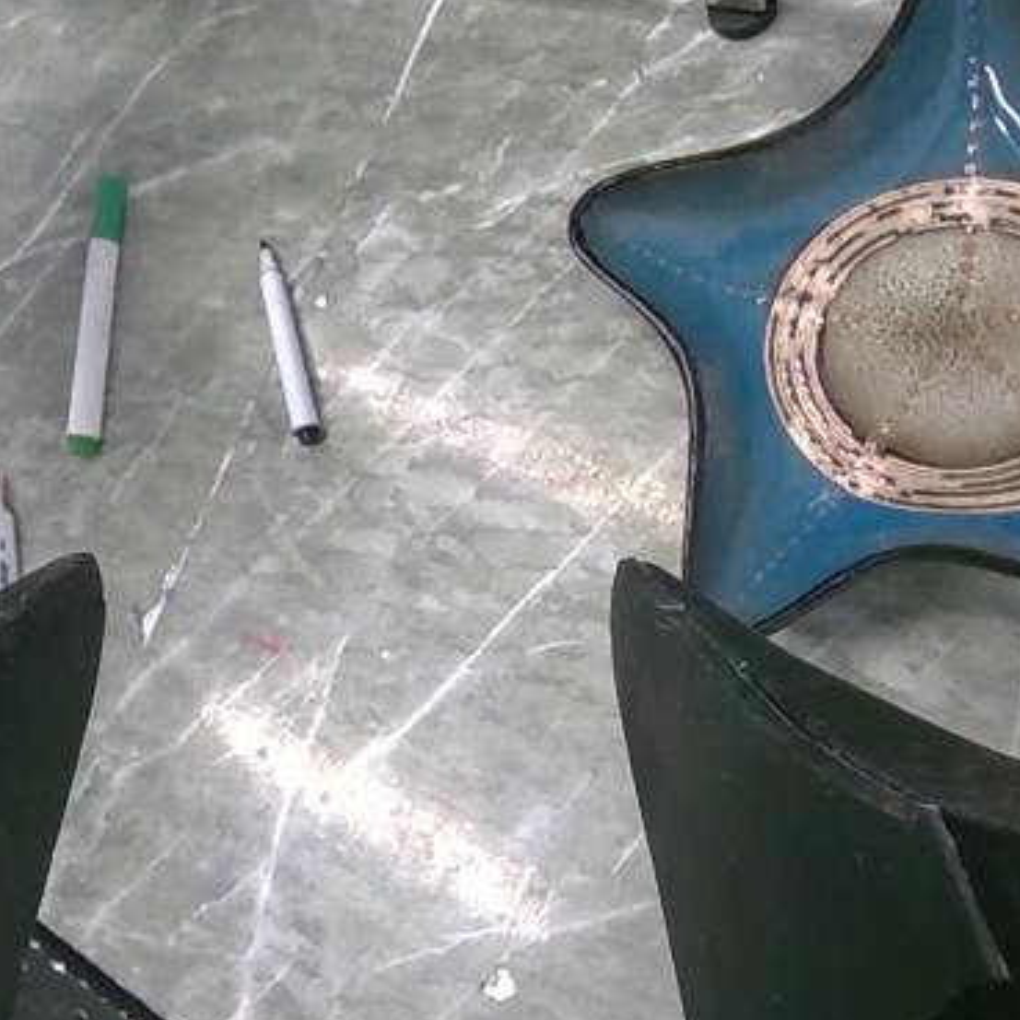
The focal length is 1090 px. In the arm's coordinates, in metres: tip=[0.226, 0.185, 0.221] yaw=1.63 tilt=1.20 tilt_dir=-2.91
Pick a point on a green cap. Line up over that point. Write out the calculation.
Green cap: pixel (111, 194)
Where the gripper would land: (662, 691)
Offset right in the picture: about -0.217 m
Offset up in the picture: about 0.214 m
Picture right, in the arm's axes = (cos(yaw), sin(yaw)) = (cos(1.63), sin(1.63)) = (-0.059, 0.998)
Picture up, in the arm's axes = (-sin(yaw), cos(yaw)) = (-0.998, -0.059)
Move = offset right * picture right + offset up * picture up = -0.217 * (-0.059, 0.998) + 0.214 * (-0.998, -0.059) = (-0.201, -0.229) m
Target = tip + move = (0.226, 0.185) + (-0.201, -0.229) = (0.025, -0.044) m
Length of the move = sqrt((-0.201)^2 + (-0.229)^2) = 0.305 m
Lined up to begin with (within 0.02 m)? 0.305 >= 0.02, so no
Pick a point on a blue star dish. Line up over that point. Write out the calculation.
Blue star dish: pixel (949, 305)
Where the gripper would land: (662, 691)
Offset right in the picture: about 0.094 m
Offset up in the picture: about 0.109 m
Picture right, in the arm's axes = (cos(yaw), sin(yaw)) = (cos(1.63), sin(1.63)) = (-0.059, 0.998)
Picture up, in the arm's axes = (-sin(yaw), cos(yaw)) = (-0.998, -0.059)
Move = offset right * picture right + offset up * picture up = 0.094 * (-0.059, 0.998) + 0.109 * (-0.998, -0.059) = (-0.114, 0.087) m
Target = tip + move = (0.226, 0.185) + (-0.114, 0.087) = (0.112, 0.272) m
Length of the move = sqrt((-0.114)^2 + 0.087^2) = 0.143 m
Lined up to begin with (within 0.02 m)? 0.143 >= 0.02, so no
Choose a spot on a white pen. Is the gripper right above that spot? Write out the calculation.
White pen: pixel (277, 299)
Where the gripper would land: (662, 691)
Offset right in the picture: about -0.133 m
Offset up in the picture: about 0.150 m
Picture right, in the arm's axes = (cos(yaw), sin(yaw)) = (cos(1.63), sin(1.63)) = (-0.059, 0.998)
Picture up, in the arm's axes = (-sin(yaw), cos(yaw)) = (-0.998, -0.059)
Move = offset right * picture right + offset up * picture up = -0.133 * (-0.059, 0.998) + 0.150 * (-0.998, -0.059) = (-0.142, -0.142) m
Target = tip + move = (0.226, 0.185) + (-0.142, -0.142) = (0.084, 0.043) m
Length of the move = sqrt((-0.142)^2 + (-0.142)^2) = 0.201 m
Lined up (within 0.02 m)? 0.201 >= 0.02, so no
